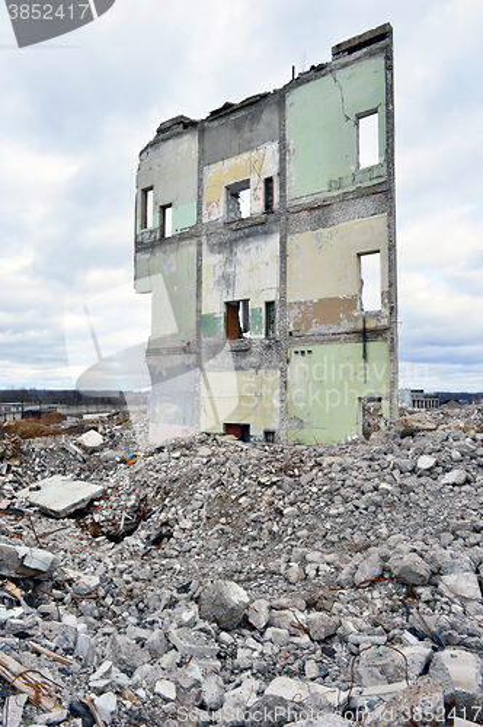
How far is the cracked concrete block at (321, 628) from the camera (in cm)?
367.2
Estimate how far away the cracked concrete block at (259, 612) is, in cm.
399.5
